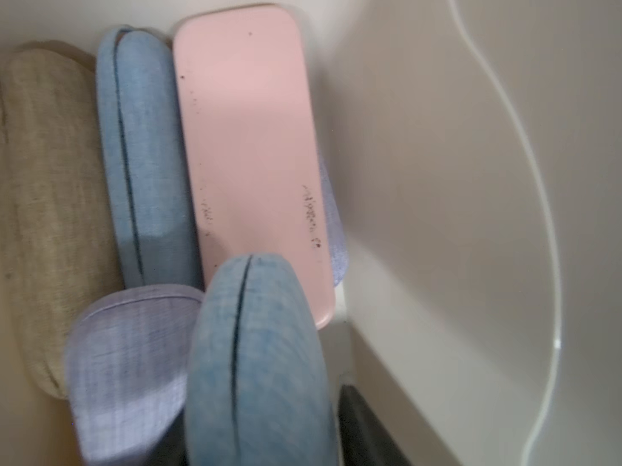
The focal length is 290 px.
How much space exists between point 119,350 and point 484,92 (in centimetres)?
16.3

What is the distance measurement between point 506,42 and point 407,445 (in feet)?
0.723

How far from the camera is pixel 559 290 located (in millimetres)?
109

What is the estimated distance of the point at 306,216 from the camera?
0.498 feet

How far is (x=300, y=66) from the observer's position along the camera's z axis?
0.499 feet

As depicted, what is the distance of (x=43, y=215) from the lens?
110 millimetres

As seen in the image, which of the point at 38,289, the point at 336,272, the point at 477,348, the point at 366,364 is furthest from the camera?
the point at 366,364

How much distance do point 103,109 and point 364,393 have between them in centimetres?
25.4

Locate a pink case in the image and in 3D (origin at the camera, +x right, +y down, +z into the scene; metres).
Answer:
(253, 156), at (-0.030, -0.037, 0.145)

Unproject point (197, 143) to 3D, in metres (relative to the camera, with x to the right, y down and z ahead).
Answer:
(-0.057, -0.041, 0.137)

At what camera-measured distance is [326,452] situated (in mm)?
68

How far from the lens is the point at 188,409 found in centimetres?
6.0

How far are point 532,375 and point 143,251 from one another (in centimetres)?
17.3

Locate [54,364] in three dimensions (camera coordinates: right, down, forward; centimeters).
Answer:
(-11.3, 5.4, 11.3)

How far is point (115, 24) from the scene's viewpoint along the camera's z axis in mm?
131

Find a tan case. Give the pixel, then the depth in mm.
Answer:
(46, 209), 111 mm

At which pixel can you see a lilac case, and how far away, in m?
(124,367), 0.100 m

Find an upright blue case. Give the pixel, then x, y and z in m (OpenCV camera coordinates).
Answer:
[258, 377], at (-0.012, 0.030, 0.062)

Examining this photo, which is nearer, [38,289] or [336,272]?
[38,289]

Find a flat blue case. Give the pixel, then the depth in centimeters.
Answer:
(143, 156), 12.7 centimeters

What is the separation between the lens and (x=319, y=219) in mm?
153

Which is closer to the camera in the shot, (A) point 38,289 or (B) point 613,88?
(B) point 613,88
